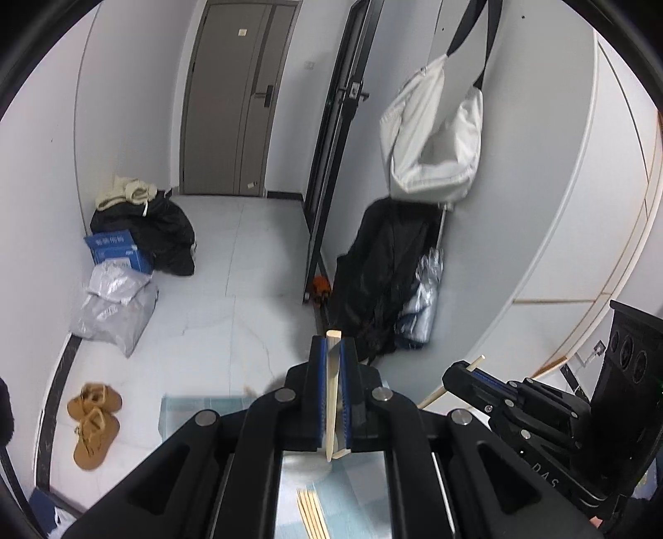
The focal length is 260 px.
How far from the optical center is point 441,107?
0.393 meters

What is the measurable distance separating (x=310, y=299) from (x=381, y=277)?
0.812 metres

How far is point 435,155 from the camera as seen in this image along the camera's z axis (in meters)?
0.418

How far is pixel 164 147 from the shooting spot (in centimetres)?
159.6

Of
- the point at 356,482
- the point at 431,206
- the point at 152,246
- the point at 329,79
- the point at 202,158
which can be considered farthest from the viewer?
the point at 202,158

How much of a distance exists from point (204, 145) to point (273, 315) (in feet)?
5.905

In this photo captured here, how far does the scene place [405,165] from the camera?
1.311ft

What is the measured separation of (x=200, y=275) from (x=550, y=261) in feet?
4.730

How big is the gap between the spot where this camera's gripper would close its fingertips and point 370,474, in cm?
36.0

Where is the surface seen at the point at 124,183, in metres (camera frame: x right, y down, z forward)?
(-1.055, -0.507, 0.913)

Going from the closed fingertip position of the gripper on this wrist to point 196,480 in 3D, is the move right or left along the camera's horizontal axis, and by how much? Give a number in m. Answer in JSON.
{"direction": "left", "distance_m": 0.032}

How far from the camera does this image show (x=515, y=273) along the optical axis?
0.337 m

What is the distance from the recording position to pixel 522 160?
0.299 meters

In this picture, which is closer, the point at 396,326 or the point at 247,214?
the point at 396,326

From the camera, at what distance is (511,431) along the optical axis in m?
0.088

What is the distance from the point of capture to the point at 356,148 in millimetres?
979

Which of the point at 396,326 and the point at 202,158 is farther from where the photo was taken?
the point at 202,158

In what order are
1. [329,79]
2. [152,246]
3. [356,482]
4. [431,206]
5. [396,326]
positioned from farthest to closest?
1. [329,79]
2. [152,246]
3. [396,326]
4. [431,206]
5. [356,482]

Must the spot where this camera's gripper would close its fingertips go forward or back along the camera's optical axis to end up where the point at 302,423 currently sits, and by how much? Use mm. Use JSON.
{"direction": "back", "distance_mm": 62}

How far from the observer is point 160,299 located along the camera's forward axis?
105.6 centimetres

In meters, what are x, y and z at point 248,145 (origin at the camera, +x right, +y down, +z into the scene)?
(-0.751, -1.239, 1.982)

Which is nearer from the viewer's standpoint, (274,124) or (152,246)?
(152,246)

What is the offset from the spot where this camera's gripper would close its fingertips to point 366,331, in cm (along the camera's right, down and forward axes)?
(8.2, 7.9, 45.0)

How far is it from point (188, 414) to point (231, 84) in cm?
235.8

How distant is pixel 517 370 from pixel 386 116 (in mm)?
769

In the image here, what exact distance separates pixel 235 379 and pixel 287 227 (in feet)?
4.333

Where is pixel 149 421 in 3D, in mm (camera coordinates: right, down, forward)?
(-623, 475, 614)
